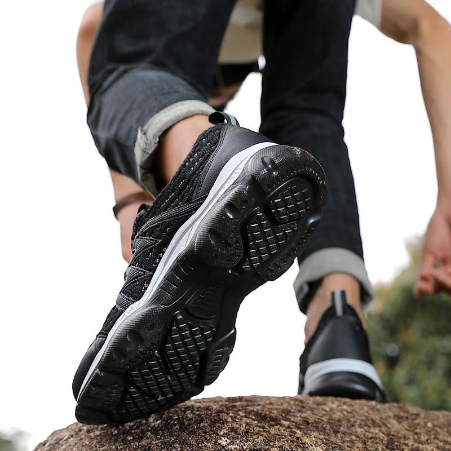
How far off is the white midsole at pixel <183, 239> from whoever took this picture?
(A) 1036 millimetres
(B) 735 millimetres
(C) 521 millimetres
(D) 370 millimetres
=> B
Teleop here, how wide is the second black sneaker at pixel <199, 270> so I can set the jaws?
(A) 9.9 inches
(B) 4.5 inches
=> B
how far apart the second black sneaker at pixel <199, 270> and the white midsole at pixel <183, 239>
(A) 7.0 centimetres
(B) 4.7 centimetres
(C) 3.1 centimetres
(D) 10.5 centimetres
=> C
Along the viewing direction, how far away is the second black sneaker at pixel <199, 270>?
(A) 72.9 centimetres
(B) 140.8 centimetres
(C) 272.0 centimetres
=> A
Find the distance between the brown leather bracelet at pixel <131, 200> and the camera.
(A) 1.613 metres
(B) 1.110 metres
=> B
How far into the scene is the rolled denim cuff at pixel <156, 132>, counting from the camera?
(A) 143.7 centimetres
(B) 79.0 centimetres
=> B
